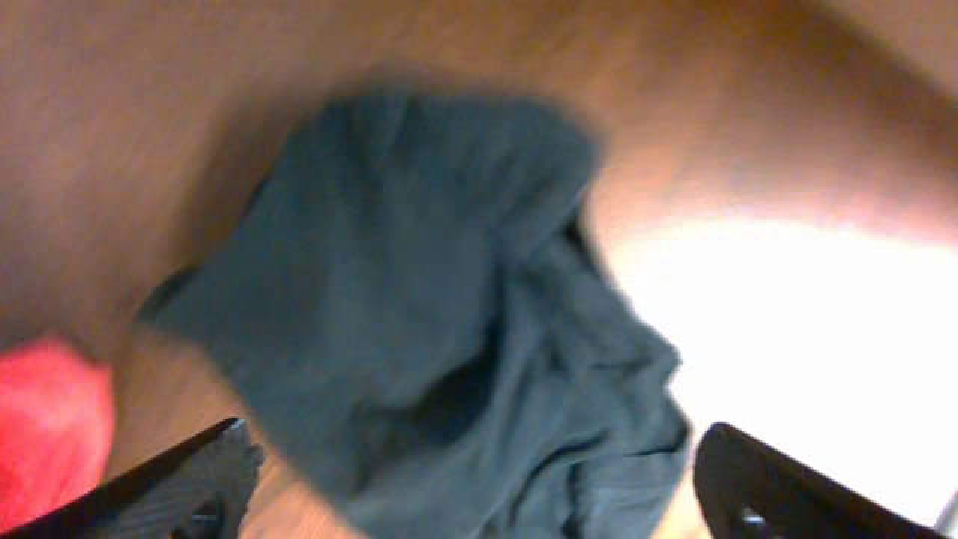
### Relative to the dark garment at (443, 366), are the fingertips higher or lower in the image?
lower

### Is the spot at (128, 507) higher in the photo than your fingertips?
no

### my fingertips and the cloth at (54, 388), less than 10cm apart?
no

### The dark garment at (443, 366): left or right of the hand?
left

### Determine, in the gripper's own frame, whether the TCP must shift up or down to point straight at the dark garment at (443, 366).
down

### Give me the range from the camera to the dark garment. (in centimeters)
25

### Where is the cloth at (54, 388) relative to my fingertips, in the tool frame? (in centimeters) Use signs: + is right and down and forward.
(-23, 10, 14)

